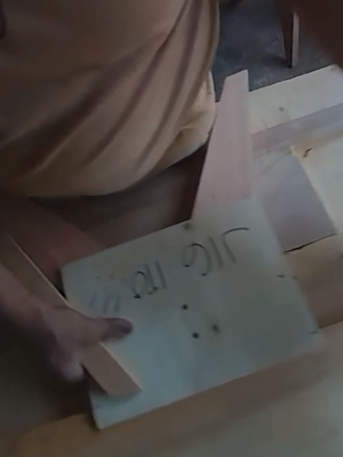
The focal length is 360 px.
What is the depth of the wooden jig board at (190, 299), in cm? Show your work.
Edge pixels: (89, 396), (311, 312)
Actual size ≈ 29.9 cm
Size in pixels = sqrt((311 - 89)^2 + (396 - 312)^2) = 237 px
Depth = focal length * actual size / size in pixels = 360 * 29.9 / 237 = 45.4 cm
